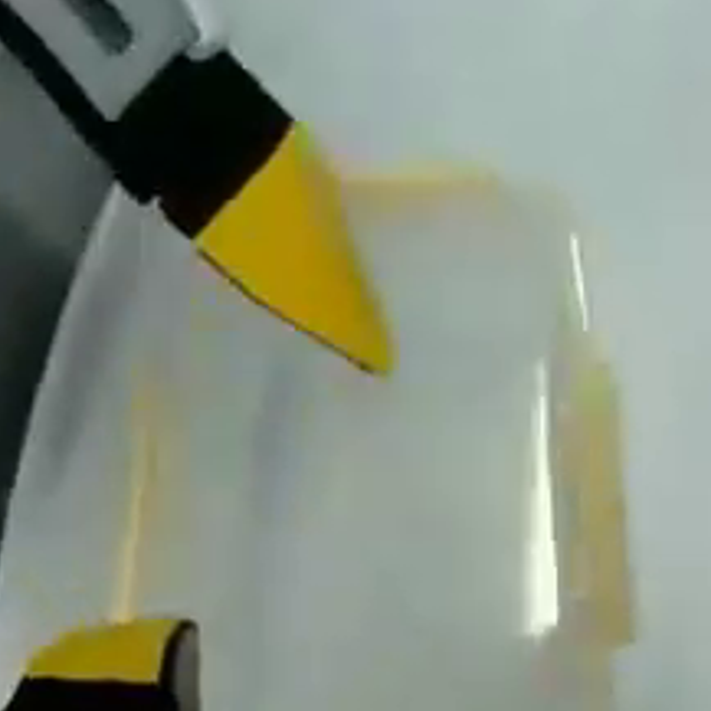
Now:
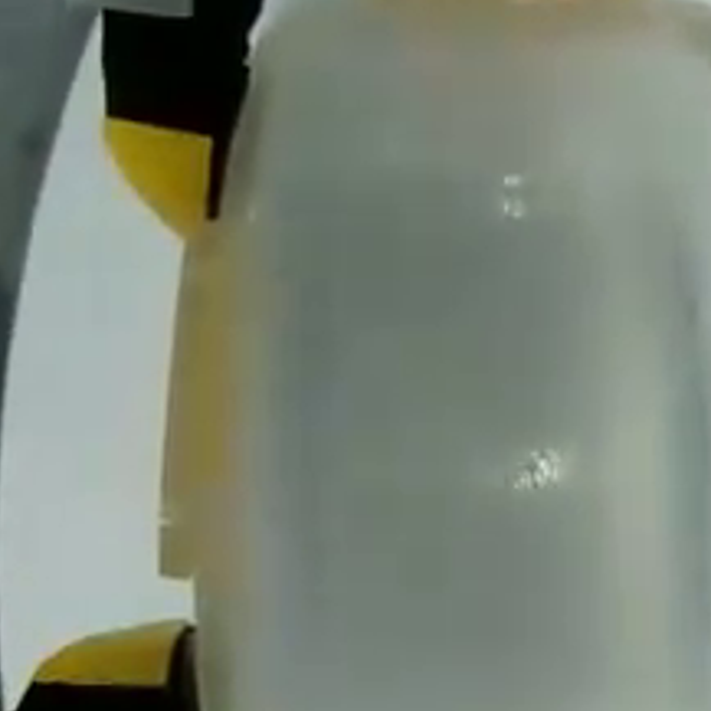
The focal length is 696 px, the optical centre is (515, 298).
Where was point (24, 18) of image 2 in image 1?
hidden
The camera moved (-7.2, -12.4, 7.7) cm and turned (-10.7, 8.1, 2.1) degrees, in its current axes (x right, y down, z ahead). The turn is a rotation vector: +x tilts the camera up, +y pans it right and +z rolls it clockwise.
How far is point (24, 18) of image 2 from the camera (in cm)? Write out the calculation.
Match in image 1: hidden, so can't triangulate
Depth by eye ≈ 20.3 cm
